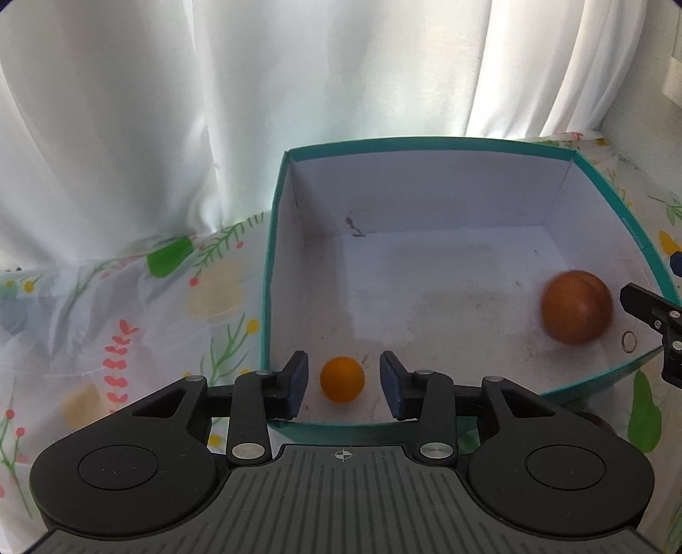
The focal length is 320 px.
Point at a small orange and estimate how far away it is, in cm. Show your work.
Pixel: (342, 379)
Endpoints: (320, 385), (364, 375)
Span in the image = sqrt((364 - 320)^2 + (385 - 375)^2) = 45 px
Real span: about 3.2 cm
Depth = focal length * real span / span in the image = 320 * 3.2 / 45 = 22.8 cm
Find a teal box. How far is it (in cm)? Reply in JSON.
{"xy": [273, 264], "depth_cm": 18.0}
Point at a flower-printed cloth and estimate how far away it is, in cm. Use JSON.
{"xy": [128, 307], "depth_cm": 28.0}
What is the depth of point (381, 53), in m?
0.243
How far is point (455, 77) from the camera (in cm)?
29.1
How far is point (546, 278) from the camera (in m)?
0.276
